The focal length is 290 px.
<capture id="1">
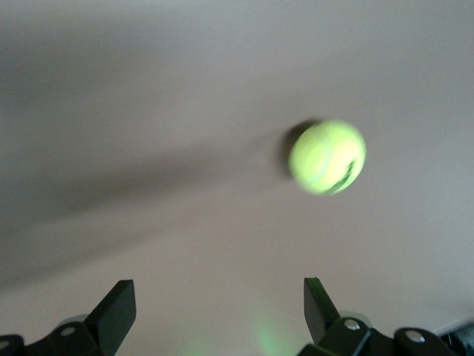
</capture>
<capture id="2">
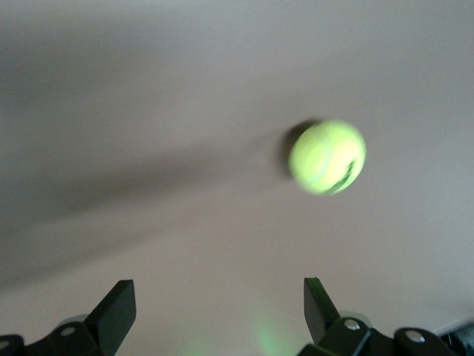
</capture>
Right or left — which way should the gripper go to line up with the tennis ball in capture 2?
right

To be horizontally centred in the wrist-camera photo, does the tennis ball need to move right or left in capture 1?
left

